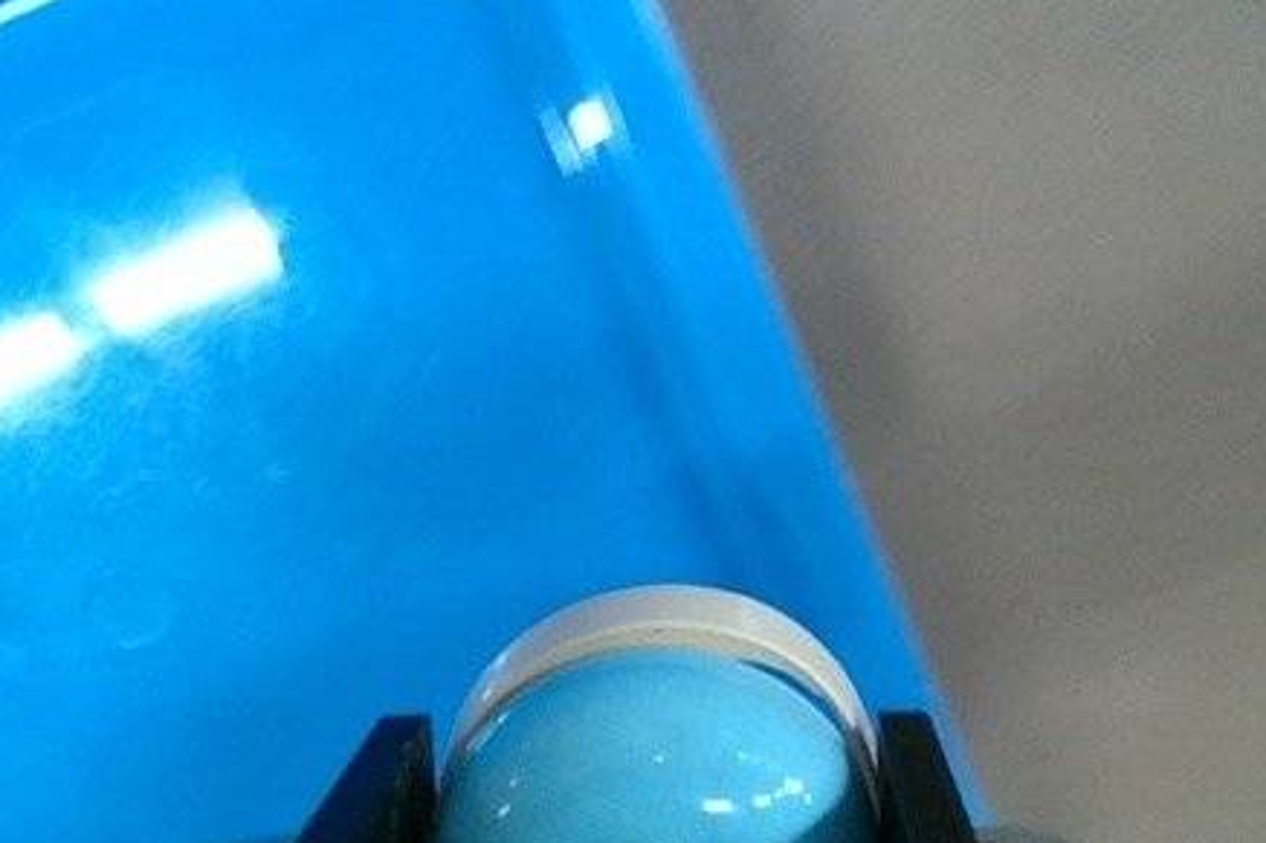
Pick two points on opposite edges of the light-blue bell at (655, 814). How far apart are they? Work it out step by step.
Real size ≈ 5.3 cm
Edges: (436, 814), (882, 814)
Size in pixels = 882 - 436 = 446 px
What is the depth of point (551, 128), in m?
0.195
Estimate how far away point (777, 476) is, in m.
0.176
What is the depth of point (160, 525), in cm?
20.9
